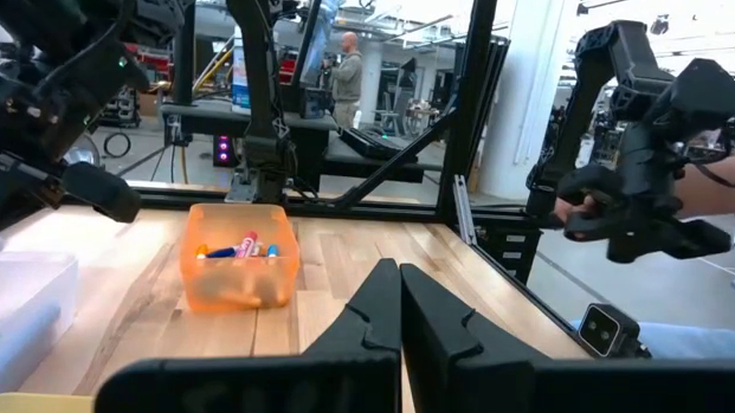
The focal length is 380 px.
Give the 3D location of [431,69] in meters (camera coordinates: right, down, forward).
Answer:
(0.704, -1.508, 4.227)

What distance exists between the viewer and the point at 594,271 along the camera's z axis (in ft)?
8.598

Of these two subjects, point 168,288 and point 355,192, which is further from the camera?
point 355,192

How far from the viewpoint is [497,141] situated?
391.3 centimetres

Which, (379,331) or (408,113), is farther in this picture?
(408,113)

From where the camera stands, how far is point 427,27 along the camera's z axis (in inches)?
167.37

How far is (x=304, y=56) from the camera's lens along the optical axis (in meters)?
1.096

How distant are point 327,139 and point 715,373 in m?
1.052

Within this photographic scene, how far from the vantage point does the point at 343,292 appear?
493 millimetres

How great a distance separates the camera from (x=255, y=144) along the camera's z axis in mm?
684

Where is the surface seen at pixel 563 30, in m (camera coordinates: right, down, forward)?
(1.822, -1.634, 3.541)

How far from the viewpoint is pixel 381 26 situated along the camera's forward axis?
14.053ft

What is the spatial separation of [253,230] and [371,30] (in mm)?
4230

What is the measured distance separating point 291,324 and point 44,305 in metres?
0.218

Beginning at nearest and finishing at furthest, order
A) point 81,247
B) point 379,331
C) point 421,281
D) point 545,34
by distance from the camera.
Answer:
point 379,331 < point 421,281 < point 81,247 < point 545,34

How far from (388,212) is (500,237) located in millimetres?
274

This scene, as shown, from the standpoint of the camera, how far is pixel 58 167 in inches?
11.32

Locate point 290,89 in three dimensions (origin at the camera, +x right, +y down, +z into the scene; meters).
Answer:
(-0.218, -0.333, 1.093)

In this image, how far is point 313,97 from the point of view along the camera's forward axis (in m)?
1.125

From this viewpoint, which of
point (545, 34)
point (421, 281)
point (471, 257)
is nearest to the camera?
point (421, 281)

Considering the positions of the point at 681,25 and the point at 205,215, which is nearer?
the point at 205,215

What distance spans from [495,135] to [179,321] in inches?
154.40

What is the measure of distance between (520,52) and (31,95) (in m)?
4.037
